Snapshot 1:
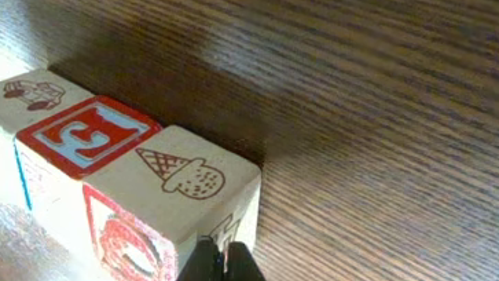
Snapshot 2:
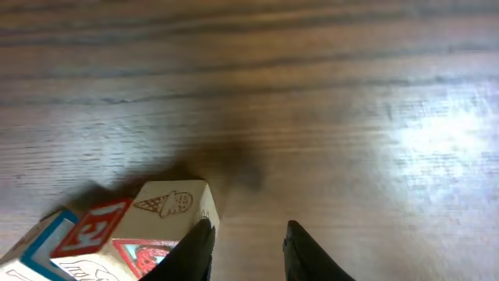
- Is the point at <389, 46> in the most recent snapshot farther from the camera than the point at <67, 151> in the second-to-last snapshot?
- No
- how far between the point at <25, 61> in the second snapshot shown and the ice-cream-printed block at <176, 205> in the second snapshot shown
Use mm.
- Approx. 75 millimeters
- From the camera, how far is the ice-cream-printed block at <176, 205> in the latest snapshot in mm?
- Approx. 103 millimeters
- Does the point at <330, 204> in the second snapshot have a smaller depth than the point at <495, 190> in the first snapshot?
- No
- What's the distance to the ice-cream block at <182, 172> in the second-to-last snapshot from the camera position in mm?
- Approx. 106 millimeters
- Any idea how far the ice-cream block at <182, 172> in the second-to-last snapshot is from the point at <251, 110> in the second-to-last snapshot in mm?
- Approx. 22 millimeters
